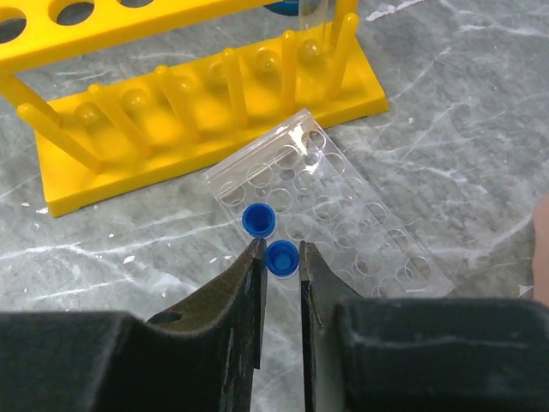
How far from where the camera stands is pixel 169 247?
0.239m

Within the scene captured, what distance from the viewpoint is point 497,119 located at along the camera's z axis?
0.257m

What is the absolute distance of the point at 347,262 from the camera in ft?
0.751

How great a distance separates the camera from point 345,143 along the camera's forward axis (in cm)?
25.6

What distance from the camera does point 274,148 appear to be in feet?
0.726

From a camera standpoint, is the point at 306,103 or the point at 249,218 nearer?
the point at 249,218

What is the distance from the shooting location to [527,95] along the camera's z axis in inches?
10.34

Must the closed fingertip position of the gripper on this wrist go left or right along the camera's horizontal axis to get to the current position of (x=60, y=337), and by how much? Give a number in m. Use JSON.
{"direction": "left", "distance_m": 0.023}

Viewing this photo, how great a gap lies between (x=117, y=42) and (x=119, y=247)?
0.121 meters

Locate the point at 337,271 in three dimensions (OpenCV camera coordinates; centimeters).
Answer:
(3.9, 4.0, 22.7)

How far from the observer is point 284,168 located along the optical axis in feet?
0.818

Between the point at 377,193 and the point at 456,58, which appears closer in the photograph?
the point at 377,193

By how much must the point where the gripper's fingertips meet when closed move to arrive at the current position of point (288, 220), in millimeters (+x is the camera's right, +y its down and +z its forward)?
(5, -9, 90)

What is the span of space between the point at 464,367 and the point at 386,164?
0.232m

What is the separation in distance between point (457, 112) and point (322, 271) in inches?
8.38

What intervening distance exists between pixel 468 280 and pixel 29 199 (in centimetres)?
28.7

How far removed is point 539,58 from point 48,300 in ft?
1.260

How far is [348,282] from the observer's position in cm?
22.5

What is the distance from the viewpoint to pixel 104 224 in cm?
24.5

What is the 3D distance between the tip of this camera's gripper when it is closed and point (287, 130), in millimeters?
95

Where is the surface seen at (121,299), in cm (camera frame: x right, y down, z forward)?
(-9.2, 5.6, 23.0)

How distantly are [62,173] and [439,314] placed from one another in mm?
258

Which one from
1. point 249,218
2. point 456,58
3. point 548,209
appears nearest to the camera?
point 249,218

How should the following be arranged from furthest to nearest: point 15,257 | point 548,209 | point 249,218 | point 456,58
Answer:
point 456,58, point 15,257, point 548,209, point 249,218

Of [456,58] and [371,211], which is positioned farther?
[456,58]

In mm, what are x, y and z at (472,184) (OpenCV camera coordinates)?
(134, -14, 243)

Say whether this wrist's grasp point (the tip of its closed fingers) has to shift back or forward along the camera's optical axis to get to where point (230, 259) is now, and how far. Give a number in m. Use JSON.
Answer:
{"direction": "forward", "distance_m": 0.085}
